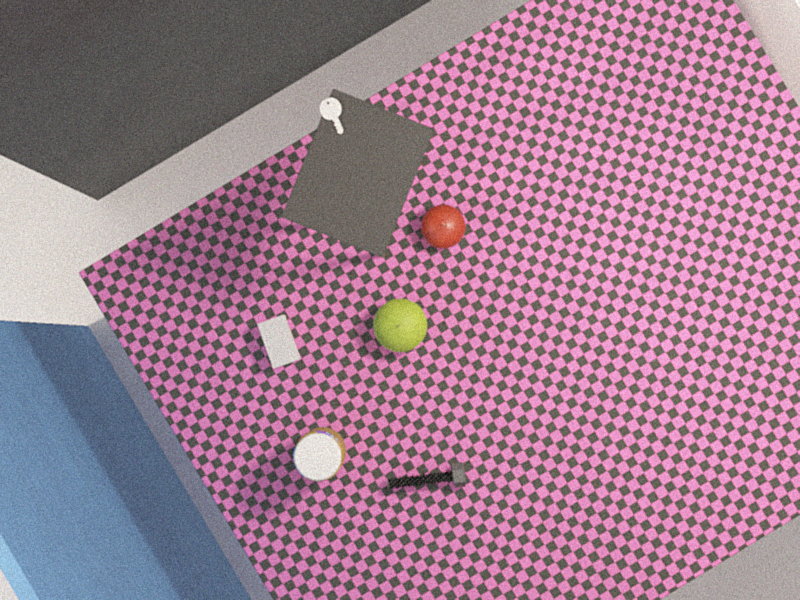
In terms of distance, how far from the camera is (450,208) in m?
2.075

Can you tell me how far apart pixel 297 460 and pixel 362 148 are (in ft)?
1.467

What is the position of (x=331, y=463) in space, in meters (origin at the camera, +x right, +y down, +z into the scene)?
(-0.094, 0.225, 1.992)

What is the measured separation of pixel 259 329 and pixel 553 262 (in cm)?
44.0

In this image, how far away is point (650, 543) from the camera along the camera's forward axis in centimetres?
210.6

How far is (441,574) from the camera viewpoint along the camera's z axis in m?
2.106

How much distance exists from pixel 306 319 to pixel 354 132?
0.366 m

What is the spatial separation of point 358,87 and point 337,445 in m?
1.018

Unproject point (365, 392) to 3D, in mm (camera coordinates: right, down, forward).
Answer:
(-50, 135, 2115)

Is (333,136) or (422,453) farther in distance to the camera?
(422,453)

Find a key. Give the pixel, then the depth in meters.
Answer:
(332, 112), 1.854 meters

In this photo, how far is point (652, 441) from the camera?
2.111 m

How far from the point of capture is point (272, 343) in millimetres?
2084

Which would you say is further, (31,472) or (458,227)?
(458,227)

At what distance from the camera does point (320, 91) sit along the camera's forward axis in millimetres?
2807

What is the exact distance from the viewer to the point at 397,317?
204.8cm

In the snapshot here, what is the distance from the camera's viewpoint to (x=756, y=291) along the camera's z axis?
6.944ft

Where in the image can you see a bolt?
[431,478]
